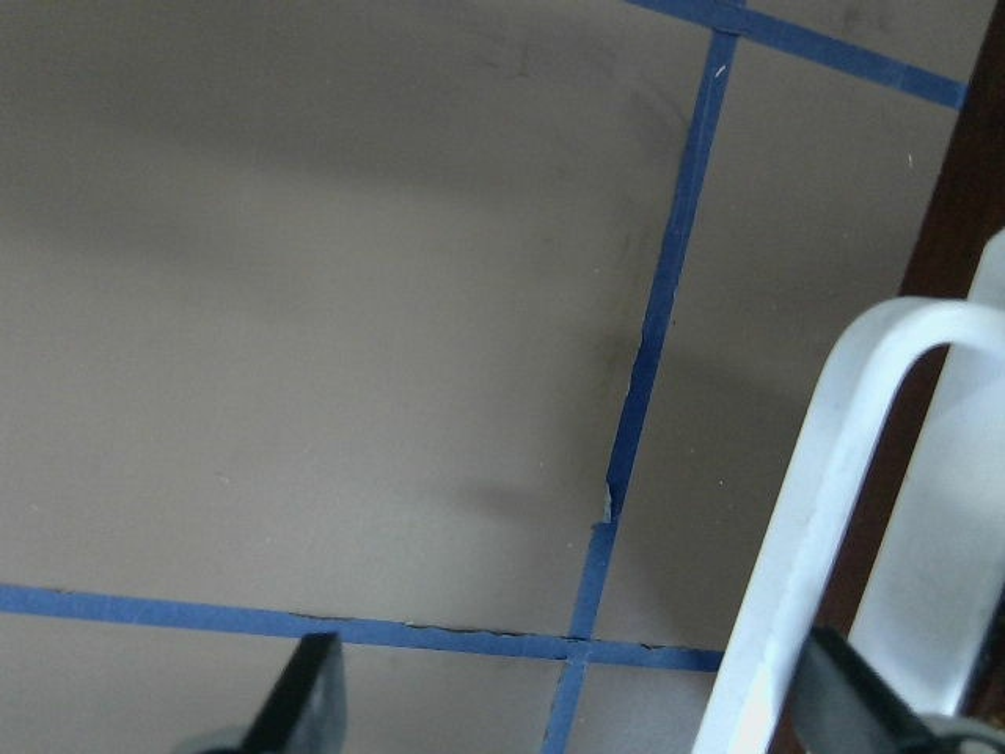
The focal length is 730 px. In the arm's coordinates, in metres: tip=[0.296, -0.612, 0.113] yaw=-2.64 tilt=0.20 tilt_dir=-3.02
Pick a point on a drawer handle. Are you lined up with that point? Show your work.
Drawer handle: pixel (817, 519)
Going straight down, the gripper lands at: (481, 483)
Gap right in the image ≈ 0.042 m
Gap up in the image ≈ 0.035 m, after correcting for the viewing angle (in raw pixels, the point is below the landing spot)
Image right, in the arm's axes = (cos(yaw), sin(yaw)) = (cos(-2.64), sin(-2.64)) = (-0.877, -0.481)
Image up, in the arm's axes = (-sin(yaw), cos(yaw)) = (0.481, -0.877)
Move = gap right · image right + gap up · image up = 0.042 · (-0.877, -0.481) + 0.035 · (0.481, -0.877) = (-0.020, -0.051) m
Target = tip + move = (0.296, -0.612) + (-0.020, -0.051) = (0.276, -0.663) m
Distance to move = √((-0.020)² + (-0.051)²) = 0.055 m
Lined up (within 0.02 m)? 0.055 ≥ 0.02, so no
